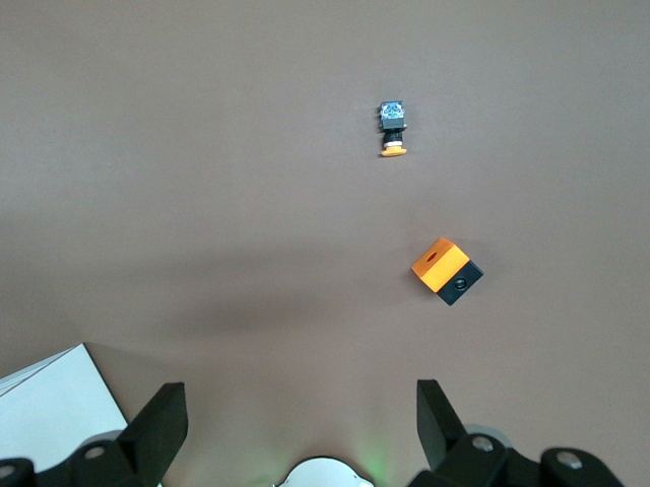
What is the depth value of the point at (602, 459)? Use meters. 0.708 m
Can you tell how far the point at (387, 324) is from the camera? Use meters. 0.671 m
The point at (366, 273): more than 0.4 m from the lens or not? yes
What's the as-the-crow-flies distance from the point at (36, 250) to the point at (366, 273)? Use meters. 0.558 m
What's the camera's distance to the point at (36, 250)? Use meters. 0.658 m
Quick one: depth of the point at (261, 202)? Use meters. 0.638 m
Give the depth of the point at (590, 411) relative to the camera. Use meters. 0.692 m
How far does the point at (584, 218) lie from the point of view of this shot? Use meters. 0.634 m
